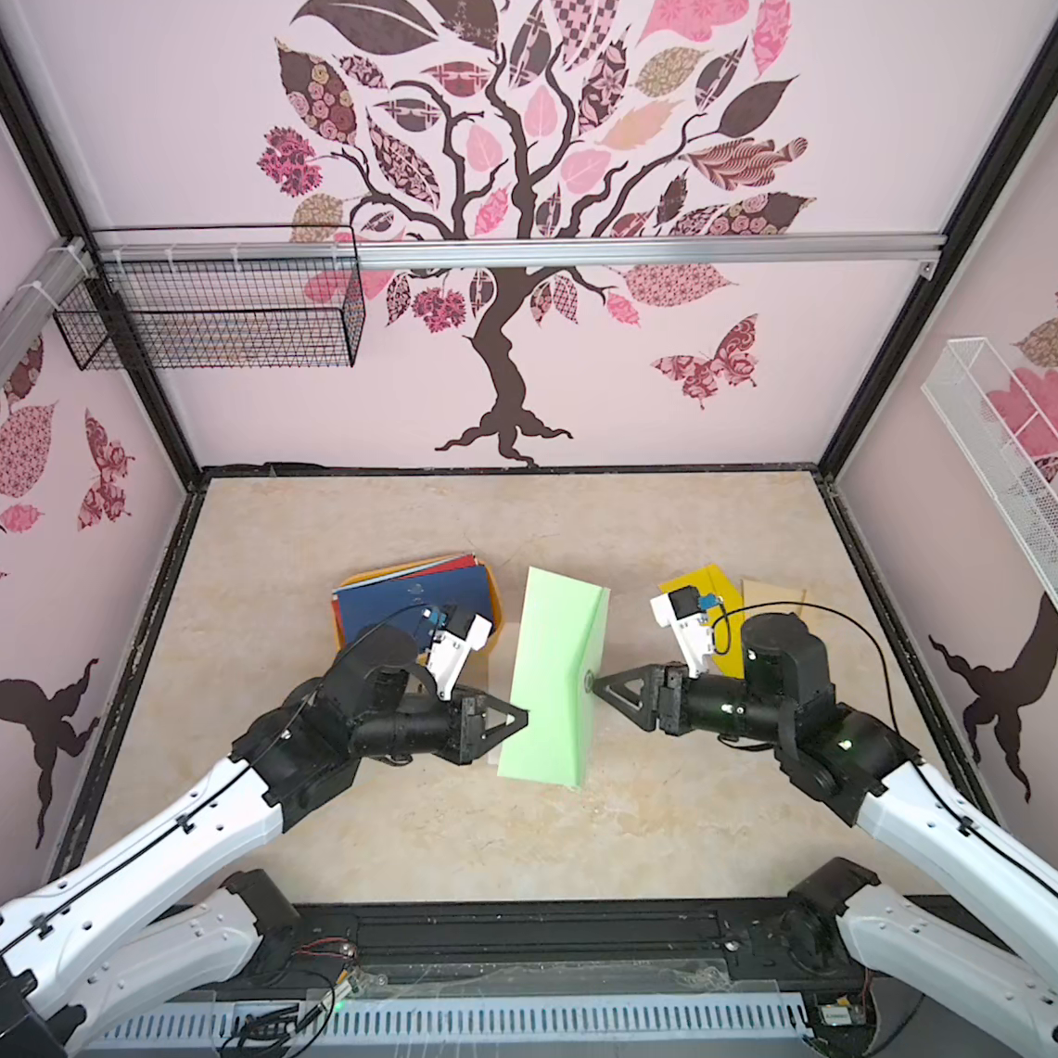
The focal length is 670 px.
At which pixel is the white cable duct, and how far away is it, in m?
(655, 1018), 0.715 m
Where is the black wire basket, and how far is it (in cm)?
(109, 321), 100.0 cm
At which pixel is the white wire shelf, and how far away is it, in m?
(1024, 478), 0.840 m
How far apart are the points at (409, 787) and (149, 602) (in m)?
0.558
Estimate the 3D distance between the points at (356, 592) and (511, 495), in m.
0.370
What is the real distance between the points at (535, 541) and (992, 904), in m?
0.758
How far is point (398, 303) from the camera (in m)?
1.050
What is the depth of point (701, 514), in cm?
118.3
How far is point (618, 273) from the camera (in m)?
1.006
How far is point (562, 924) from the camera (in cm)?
78.0
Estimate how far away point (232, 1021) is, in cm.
72.5
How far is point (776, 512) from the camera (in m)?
1.192
